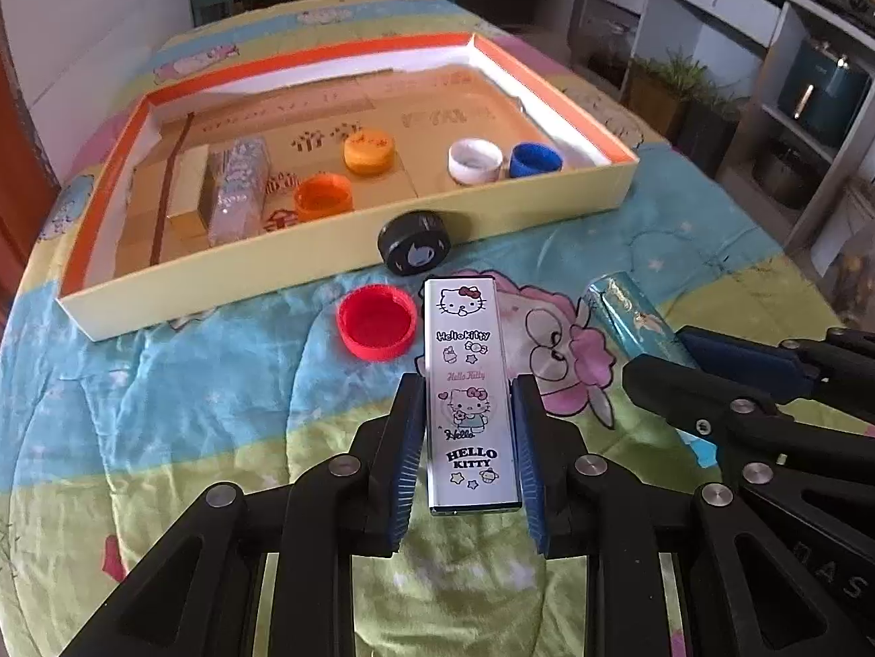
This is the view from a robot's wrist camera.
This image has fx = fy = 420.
Q: Estimate the camera's range to the yellow-orange cap @ 369,152. (Unit: inches)
A: 8.6 inches.
Q: I'm trying to tell which is farther from the camera, the white Hello Kitty lighter @ 471,397 or the orange bottle cap @ 323,198.
A: The orange bottle cap.
Q: Which is more close to camera, the white cap @ 474,161 or the shallow cardboard tray @ 372,235?
A: The shallow cardboard tray.
Q: What depth would a depth sensor at the camera report for the gold-colored box @ 187,188, in inches?
A: 7.1 inches.
Q: Tell me which of the red cap @ 377,323 and the blue cap @ 535,159 sits nearer to the lens.
A: The red cap.
Q: Give me the range from the camera to the black cap @ 414,242. (Unit: inches)
A: 6.5 inches.
